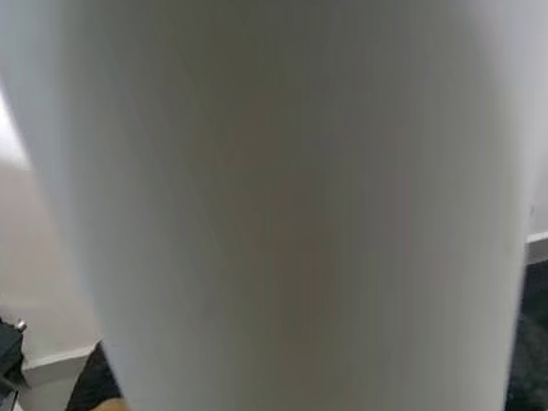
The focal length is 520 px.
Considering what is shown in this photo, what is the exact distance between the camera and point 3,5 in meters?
0.042

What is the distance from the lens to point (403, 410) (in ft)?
0.188

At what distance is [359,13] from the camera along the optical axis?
1.53 inches

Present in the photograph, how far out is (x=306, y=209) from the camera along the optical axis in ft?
0.151

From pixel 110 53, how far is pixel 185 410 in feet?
0.134

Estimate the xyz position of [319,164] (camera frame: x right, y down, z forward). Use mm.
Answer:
(4, -4, 44)

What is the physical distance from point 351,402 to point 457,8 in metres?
0.041

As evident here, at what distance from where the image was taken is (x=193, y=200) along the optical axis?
0.153 ft

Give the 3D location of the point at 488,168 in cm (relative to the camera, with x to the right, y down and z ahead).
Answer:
(1.9, -0.3, 4.6)

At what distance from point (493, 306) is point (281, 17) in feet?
0.122

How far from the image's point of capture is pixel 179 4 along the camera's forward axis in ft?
0.130

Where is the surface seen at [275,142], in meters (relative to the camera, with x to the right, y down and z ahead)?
(0.000, -0.005, 0.044)

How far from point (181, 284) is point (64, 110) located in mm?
20

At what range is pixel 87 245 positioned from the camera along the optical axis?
51mm

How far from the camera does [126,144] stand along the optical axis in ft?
0.146

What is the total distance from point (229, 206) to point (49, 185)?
1.9 centimetres

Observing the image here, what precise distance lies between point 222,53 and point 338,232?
0.019 m

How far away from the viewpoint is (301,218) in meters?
0.047
